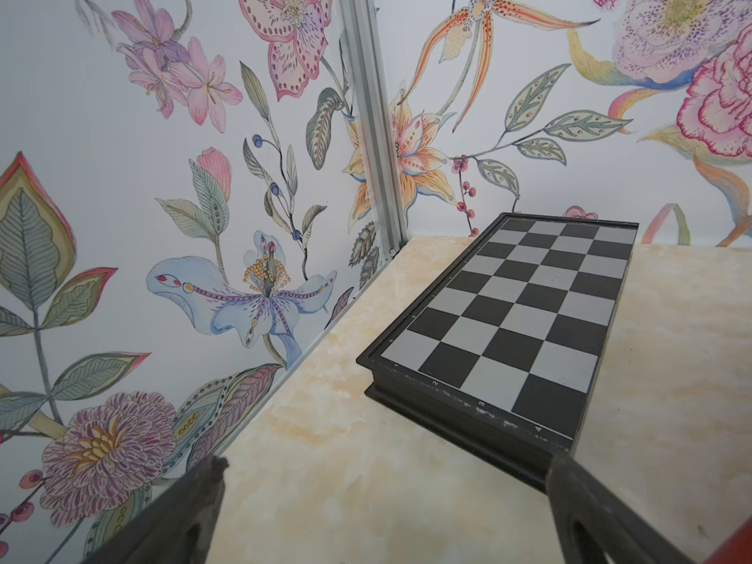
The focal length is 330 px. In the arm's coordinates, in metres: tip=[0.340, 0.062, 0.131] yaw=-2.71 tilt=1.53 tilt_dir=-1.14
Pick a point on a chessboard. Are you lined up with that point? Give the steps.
Chessboard: at (482, 363)
Where the gripper would land if it went straight down: below the image
Offset right in the image: about 0.058 m
Offset up in the image: about 0.128 m
Image right, in the arm's axes = (cos(yaw), sin(yaw)) = (cos(-2.71), sin(-2.71)) = (-0.908, -0.418)
Image up, in the arm's axes = (-sin(yaw), cos(yaw)) = (0.418, -0.908)
Move = offset right * image right + offset up * image up = 0.058 * (-0.908, -0.418) + 0.128 * (0.418, -0.908) = (0.001, -0.140) m
Target = tip + move = (0.340, 0.062) + (0.001, -0.140) = (0.341, -0.078) m
Length of the move = sqrt(0.001^2 + (-0.140)^2) = 0.140 m
Lined up (within 0.02 m)? 0.140 >= 0.02, so no
